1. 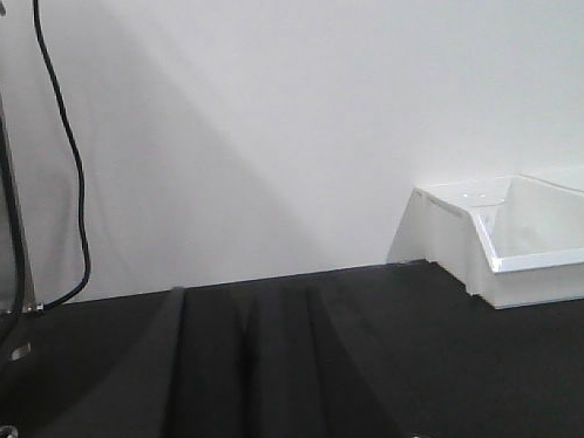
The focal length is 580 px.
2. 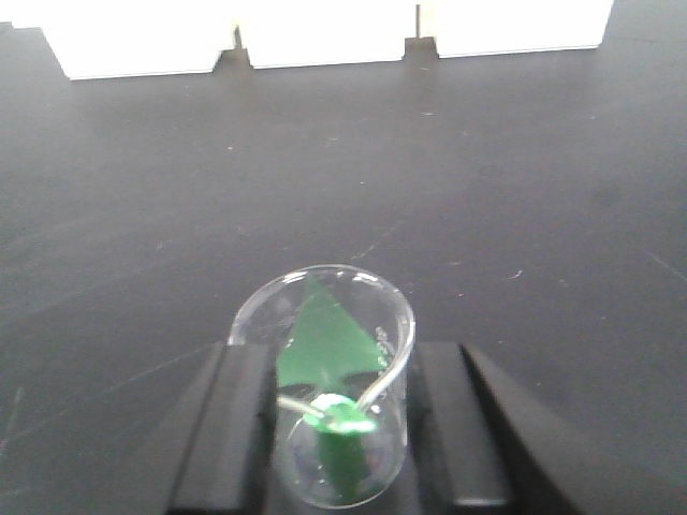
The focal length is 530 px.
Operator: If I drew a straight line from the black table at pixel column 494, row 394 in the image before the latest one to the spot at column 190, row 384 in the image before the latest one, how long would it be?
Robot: 49.7 cm
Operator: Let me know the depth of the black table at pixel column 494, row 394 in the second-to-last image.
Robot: 52.9 cm
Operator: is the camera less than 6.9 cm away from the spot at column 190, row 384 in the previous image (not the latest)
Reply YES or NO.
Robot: NO
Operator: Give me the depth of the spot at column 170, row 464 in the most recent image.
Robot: 7.2 cm
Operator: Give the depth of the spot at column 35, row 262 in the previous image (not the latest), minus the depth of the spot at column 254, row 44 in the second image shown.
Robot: 37.0 cm
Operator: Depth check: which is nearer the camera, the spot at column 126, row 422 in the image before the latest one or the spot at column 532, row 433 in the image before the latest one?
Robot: the spot at column 126, row 422 in the image before the latest one
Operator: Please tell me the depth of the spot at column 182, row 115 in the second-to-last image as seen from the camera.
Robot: 80.1 cm
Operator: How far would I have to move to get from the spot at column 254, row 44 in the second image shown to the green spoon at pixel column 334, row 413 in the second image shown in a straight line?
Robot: 34.6 cm
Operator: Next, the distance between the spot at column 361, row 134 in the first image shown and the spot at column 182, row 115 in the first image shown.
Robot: 26.0 cm
